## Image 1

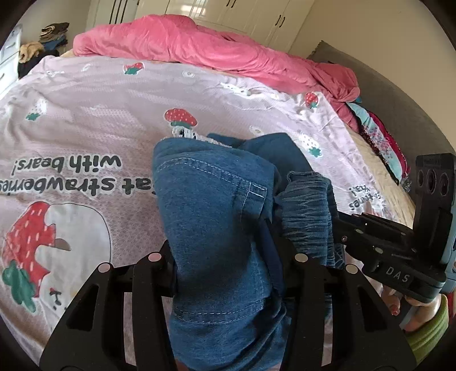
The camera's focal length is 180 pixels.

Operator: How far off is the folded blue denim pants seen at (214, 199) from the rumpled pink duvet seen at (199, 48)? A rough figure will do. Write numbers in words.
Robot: Sixty-six centimetres.
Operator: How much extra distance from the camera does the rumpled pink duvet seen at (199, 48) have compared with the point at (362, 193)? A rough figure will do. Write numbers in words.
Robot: Seventeen centimetres.
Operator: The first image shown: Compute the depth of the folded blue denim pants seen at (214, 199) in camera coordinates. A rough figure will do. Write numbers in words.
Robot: Eleven centimetres.
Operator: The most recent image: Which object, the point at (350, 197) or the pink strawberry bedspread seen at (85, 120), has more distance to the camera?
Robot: The point at (350, 197).
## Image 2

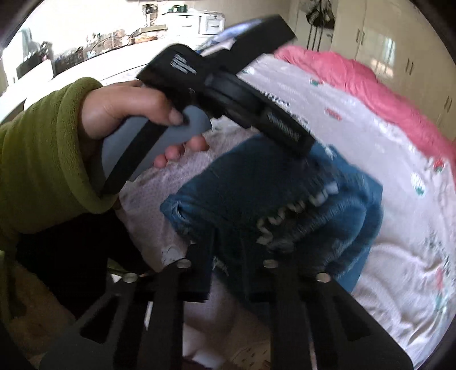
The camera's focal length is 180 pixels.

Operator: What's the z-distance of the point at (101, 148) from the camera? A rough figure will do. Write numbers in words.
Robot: Eleven centimetres.
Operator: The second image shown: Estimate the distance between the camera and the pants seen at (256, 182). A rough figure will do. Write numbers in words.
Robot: Fourteen centimetres.
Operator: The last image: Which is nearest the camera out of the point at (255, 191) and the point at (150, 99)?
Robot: The point at (150, 99).
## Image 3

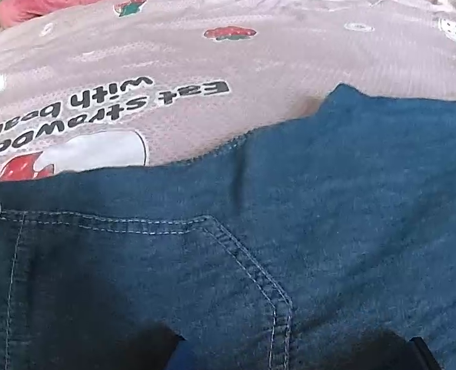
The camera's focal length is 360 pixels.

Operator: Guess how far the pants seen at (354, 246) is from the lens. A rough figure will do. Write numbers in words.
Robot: Fourteen centimetres.
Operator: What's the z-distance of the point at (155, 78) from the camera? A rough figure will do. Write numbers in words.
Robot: Thirty centimetres.
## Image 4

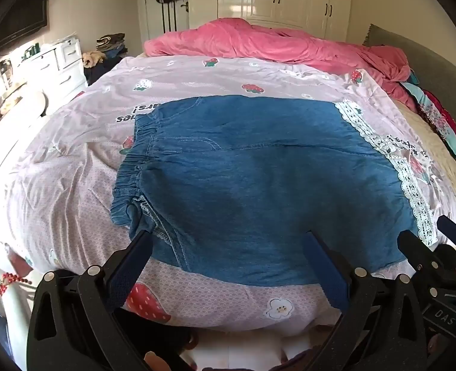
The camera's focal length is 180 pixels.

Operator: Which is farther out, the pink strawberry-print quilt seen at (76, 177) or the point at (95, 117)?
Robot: The point at (95, 117).
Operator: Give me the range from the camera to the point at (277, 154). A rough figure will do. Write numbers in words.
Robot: Twenty-five centimetres.
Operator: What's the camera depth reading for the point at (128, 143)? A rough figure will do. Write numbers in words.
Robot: Twenty-seven centimetres.
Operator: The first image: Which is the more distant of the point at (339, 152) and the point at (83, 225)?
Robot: The point at (339, 152).
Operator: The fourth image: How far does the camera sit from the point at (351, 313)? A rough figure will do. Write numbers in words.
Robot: Four centimetres.
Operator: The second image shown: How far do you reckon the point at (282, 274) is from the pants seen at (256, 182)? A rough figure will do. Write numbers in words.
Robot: Nine centimetres.
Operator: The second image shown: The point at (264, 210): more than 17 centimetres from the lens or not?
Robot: Nope.
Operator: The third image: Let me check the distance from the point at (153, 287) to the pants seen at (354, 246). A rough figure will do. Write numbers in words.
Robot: Eight centimetres.
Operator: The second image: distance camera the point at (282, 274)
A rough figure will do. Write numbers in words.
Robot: Seven centimetres.
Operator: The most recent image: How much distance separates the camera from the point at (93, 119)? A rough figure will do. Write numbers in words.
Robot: Thirty-two centimetres.
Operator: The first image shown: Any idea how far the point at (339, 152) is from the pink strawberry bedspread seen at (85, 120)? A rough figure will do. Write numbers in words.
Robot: Sixty centimetres.
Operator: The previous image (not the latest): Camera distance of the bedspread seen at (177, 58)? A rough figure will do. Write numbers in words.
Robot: Thirty-three centimetres.
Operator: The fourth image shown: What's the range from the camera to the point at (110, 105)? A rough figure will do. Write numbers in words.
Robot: Thirty-six centimetres.
